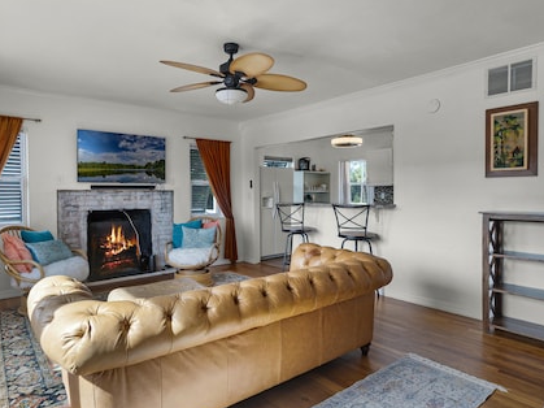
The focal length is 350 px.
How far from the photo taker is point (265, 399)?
2.30m

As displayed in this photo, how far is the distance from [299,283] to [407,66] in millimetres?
2779

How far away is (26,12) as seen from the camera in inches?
97.0

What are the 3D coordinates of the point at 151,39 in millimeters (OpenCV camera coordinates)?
(-1046, -1418, 2971)

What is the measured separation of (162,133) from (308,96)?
241cm

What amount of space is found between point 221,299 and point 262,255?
4.90 meters

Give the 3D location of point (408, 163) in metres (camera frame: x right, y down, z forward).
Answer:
(1.63, -0.49, 4.29)

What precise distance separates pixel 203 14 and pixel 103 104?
3116 millimetres

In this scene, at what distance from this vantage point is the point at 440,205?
4024mm

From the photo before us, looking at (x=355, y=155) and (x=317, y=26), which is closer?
(x=317, y=26)

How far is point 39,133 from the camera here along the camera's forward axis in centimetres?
452

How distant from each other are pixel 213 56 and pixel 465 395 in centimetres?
338

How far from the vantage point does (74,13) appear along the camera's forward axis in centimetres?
250

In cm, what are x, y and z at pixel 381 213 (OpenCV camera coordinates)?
(141, 12, 463)

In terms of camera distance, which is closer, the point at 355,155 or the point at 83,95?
the point at 83,95

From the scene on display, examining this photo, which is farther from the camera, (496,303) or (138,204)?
(138,204)

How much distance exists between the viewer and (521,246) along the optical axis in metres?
3.49

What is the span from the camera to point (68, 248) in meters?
4.26

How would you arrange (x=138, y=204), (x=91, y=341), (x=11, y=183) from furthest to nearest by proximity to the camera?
1. (x=138, y=204)
2. (x=11, y=183)
3. (x=91, y=341)

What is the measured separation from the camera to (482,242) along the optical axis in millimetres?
3515

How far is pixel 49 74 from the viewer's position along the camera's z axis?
3810 mm

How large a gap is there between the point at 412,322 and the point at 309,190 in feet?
15.3

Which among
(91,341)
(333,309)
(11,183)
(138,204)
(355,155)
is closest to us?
(91,341)
